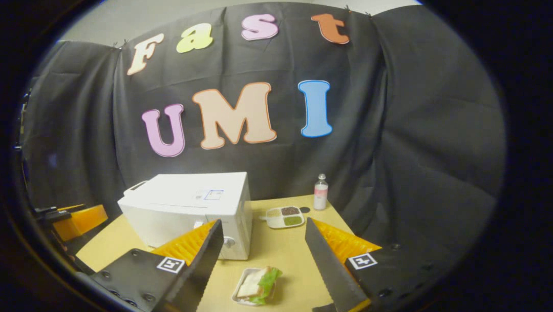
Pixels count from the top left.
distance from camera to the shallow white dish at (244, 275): 35.2 centimeters
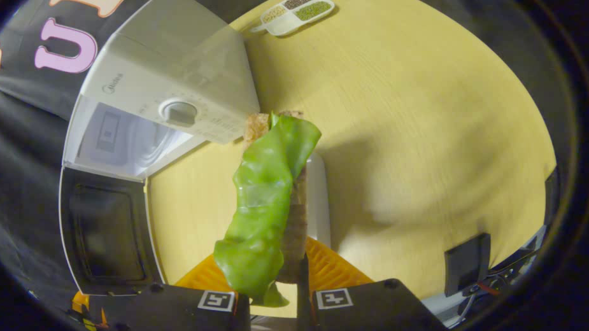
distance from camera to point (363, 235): 21.3 centimeters
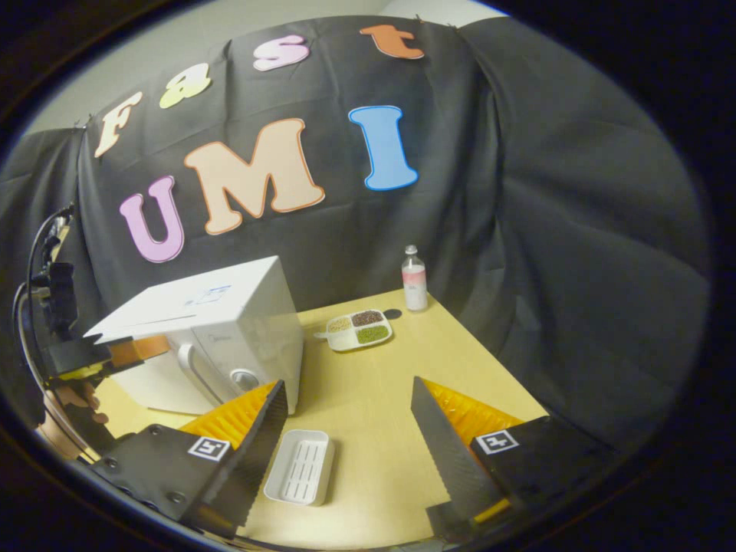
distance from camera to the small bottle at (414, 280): 61.4 centimeters
